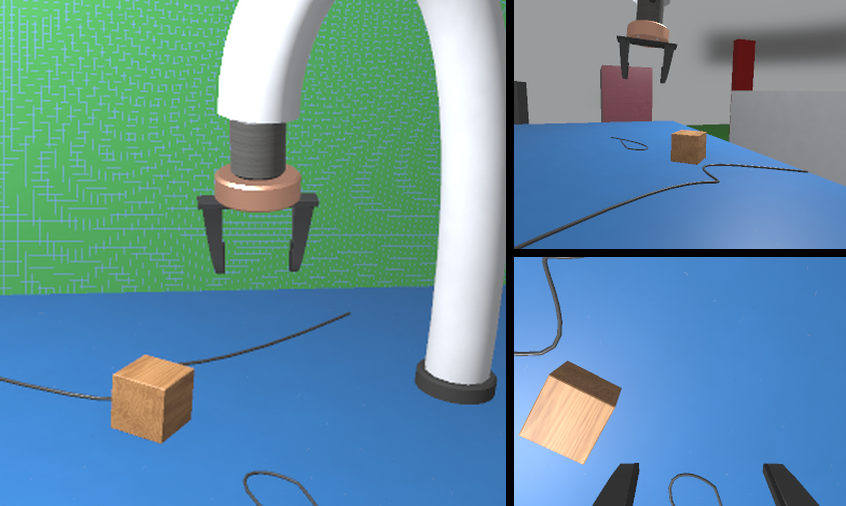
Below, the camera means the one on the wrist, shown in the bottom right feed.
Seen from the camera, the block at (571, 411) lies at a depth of 25.0 centimetres.
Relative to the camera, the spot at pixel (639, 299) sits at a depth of 28.7 centimetres.
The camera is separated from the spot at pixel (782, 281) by 29.5 centimetres.
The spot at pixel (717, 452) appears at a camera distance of 33.4 centimetres.
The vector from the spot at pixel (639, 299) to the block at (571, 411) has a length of 11.7 centimetres.
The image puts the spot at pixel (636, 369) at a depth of 30.4 centimetres.
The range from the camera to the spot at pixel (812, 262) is 29.3 centimetres.
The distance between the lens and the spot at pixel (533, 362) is 29.3 centimetres.
